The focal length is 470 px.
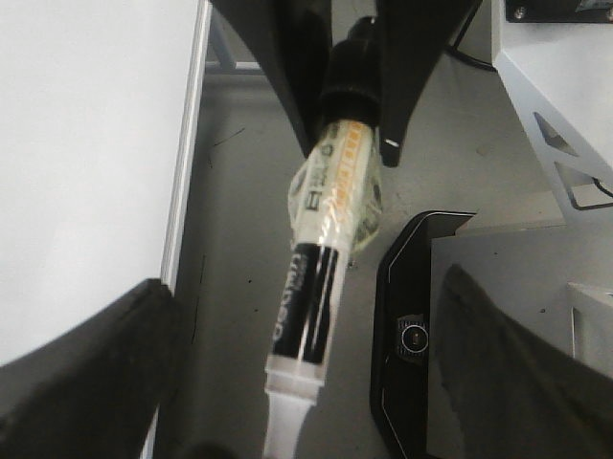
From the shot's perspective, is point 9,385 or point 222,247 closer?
point 9,385

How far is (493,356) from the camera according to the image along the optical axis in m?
0.086

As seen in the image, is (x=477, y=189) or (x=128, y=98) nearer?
(x=128, y=98)

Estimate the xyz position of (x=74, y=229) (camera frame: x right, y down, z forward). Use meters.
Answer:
(-0.179, 0.017, 0.363)

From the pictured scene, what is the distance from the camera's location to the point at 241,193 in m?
1.145

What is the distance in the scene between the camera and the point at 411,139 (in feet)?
3.805

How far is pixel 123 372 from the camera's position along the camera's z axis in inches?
3.52

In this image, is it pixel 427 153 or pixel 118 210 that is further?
pixel 427 153

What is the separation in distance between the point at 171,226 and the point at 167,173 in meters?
0.050

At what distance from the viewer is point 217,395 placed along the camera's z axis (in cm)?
103.7

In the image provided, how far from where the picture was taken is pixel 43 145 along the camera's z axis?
1.143 feet

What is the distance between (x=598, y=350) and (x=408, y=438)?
0.503m

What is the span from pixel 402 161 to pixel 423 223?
231 millimetres

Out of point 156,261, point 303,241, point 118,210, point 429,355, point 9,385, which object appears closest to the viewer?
point 9,385

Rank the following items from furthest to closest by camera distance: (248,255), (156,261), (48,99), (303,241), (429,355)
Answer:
1. (248,255)
2. (429,355)
3. (156,261)
4. (48,99)
5. (303,241)

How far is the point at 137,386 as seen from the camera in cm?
9.5

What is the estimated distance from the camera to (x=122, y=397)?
0.089m

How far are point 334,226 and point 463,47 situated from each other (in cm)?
123.5

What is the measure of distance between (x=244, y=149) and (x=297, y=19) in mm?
1071

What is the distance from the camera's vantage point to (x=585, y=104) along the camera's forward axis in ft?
1.285

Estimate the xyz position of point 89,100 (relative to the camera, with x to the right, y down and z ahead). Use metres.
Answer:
(-0.176, -0.087, 0.382)

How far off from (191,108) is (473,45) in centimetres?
97.5

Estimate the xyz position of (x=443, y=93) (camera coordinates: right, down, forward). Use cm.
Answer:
(34.4, -29.0, 118.8)
